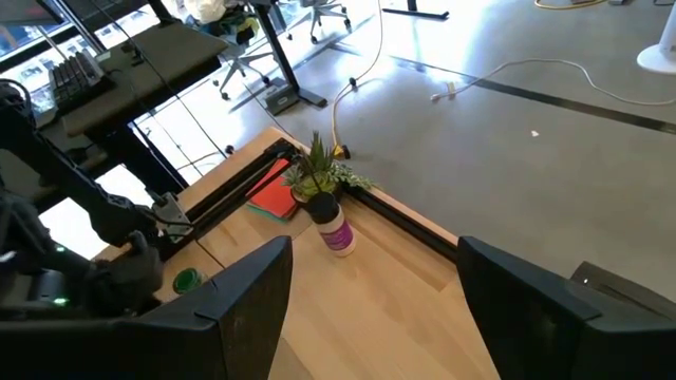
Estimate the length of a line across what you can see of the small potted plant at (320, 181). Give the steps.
Real size ~ 11.6 cm
Edge pixels: (300, 205), (339, 162)
Size in pixels = sqrt((339 - 300)**2 + (205 - 162)**2) = 58 px
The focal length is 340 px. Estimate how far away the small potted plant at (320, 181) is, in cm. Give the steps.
Distance from the camera = focal length * real size / size in pixels = 340 * 11.6 / 58 = 68.0 cm
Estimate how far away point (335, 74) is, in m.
2.796
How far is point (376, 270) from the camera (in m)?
0.519
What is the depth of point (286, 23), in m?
3.575
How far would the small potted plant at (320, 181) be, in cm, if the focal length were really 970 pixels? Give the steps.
Distance from the camera = focal length * real size / size in pixels = 970 * 11.6 / 58 = 194.0 cm
